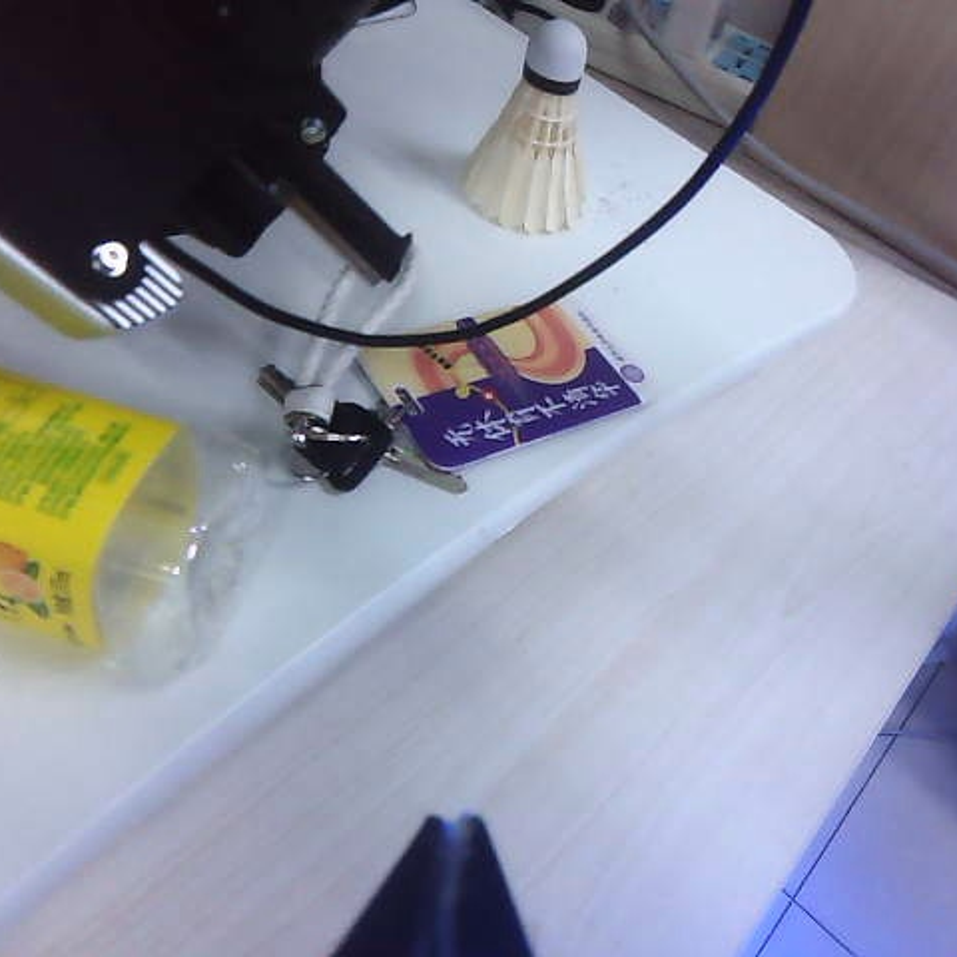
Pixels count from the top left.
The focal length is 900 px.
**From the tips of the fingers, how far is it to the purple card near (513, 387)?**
27.2 centimeters.

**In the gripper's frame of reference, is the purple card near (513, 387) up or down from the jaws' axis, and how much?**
Down by 6.1 centimeters.

